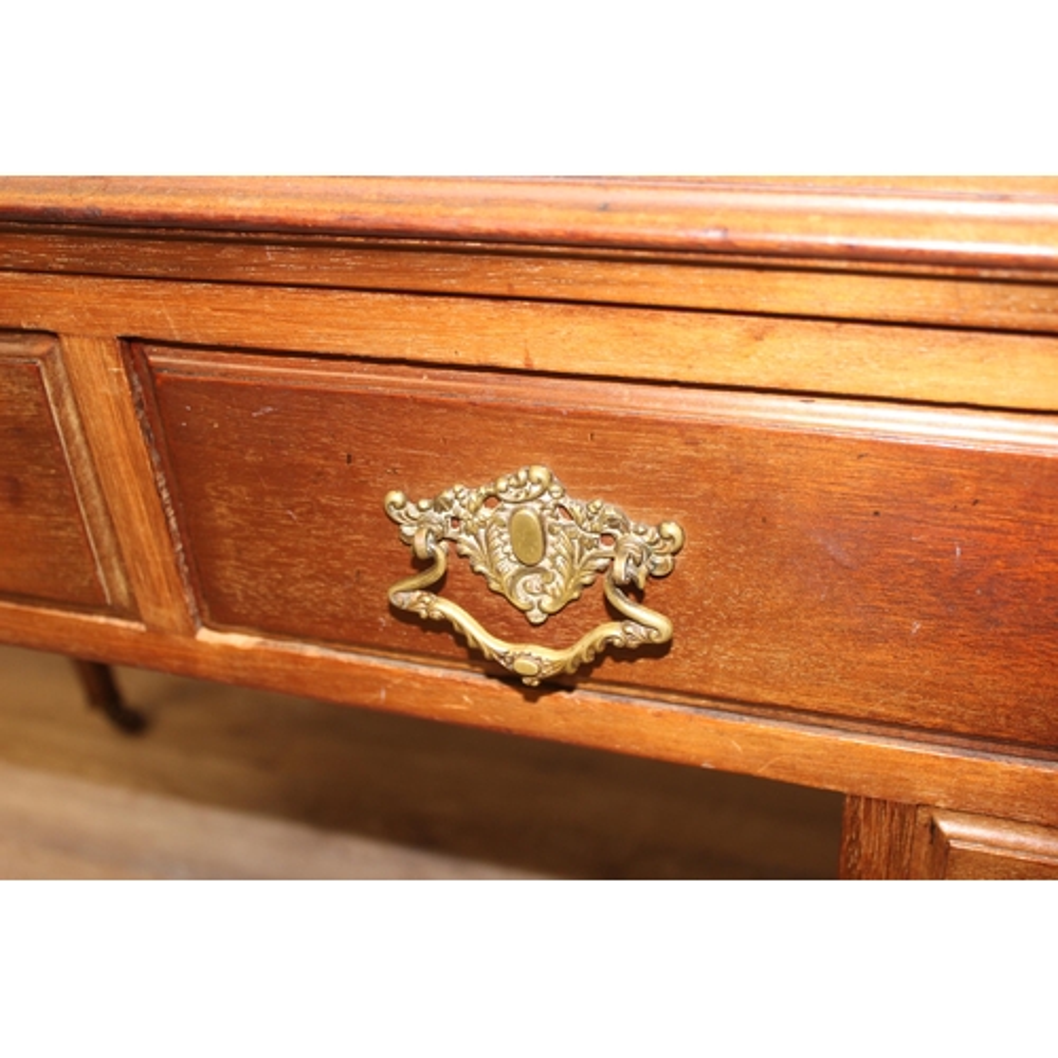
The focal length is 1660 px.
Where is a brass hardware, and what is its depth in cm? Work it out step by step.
Pixel: (536, 563)
Edge pixels: (400, 534), (669, 621)
Span in the image = sqrt((669 - 400)^2 + (621 - 534)^2) = 283 px
Physical span: about 9.8 cm
Distance from the camera = focal length * physical span / span in the image = 1660 * 9.8 / 283 = 57.5 cm
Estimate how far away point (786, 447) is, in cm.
54.3
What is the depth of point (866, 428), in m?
0.535
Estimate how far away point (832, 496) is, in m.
0.545
